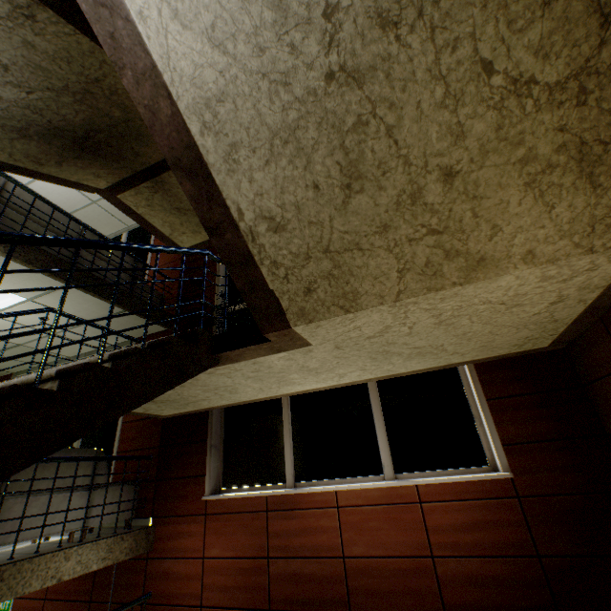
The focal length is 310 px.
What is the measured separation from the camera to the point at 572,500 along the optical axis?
3078mm

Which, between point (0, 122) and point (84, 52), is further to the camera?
point (0, 122)

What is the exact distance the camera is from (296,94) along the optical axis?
1564 millimetres

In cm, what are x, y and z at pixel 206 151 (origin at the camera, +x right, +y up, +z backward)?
(-57, 89, -176)

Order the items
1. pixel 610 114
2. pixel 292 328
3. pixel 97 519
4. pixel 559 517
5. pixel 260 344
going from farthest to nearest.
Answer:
1. pixel 97 519
2. pixel 559 517
3. pixel 260 344
4. pixel 292 328
5. pixel 610 114

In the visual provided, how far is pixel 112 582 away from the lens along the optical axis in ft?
14.9

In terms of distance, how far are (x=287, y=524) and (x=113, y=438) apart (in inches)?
156

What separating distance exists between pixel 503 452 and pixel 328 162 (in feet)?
11.9

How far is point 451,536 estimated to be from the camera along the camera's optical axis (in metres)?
3.32

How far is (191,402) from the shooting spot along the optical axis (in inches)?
174

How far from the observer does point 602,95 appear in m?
1.42

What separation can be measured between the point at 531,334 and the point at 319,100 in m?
2.96

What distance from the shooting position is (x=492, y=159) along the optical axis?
63.3 inches

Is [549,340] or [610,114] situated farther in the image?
[549,340]

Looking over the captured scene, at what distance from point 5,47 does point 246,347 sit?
10.4 ft

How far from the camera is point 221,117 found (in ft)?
5.45

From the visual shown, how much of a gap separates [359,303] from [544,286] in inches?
50.6

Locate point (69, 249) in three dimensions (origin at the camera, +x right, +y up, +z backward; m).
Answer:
(-3.73, 0.88, -4.82)

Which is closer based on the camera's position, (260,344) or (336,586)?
(260,344)

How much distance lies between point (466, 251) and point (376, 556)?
3.58 m

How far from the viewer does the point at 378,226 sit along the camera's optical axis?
1.87 m

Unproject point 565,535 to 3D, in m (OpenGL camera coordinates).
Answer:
(2.56, -2.26, -3.00)

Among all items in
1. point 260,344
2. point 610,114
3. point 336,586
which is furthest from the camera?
point 336,586
